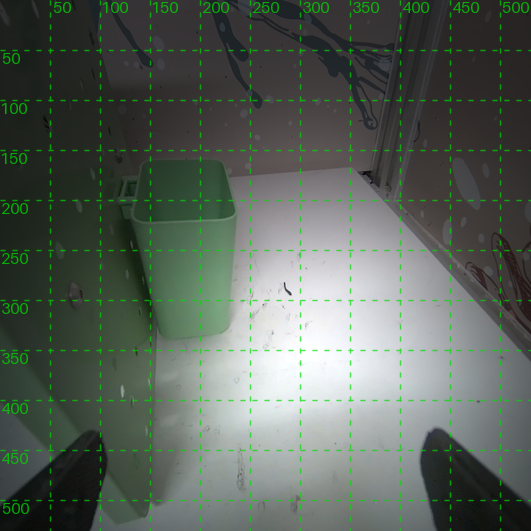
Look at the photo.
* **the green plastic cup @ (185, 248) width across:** 56 mm
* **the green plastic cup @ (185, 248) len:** 127 mm
